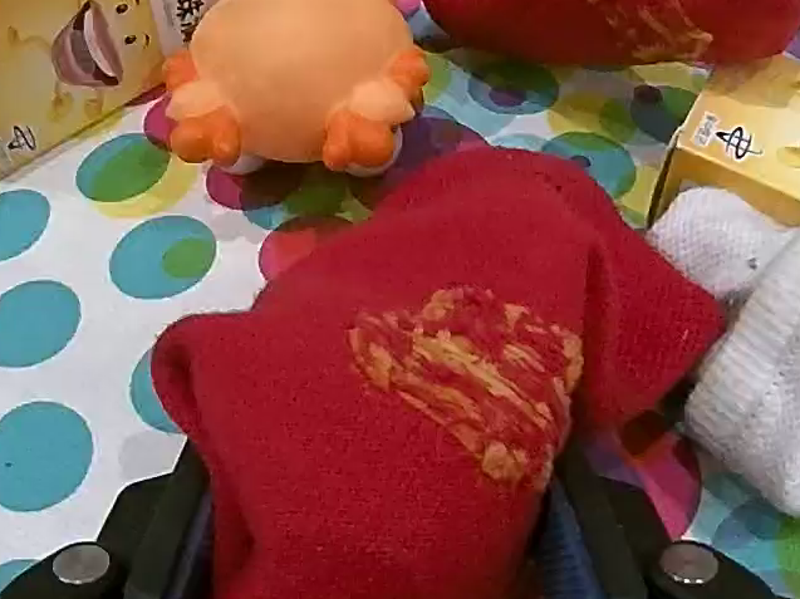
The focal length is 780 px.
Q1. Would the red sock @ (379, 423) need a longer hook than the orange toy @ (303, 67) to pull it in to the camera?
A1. no

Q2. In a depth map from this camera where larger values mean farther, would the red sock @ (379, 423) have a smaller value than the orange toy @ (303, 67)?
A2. yes

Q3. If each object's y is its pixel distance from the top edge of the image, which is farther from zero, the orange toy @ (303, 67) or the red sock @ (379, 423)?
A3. the red sock

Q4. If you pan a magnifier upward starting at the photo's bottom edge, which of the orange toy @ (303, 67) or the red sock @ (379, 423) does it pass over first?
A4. the red sock

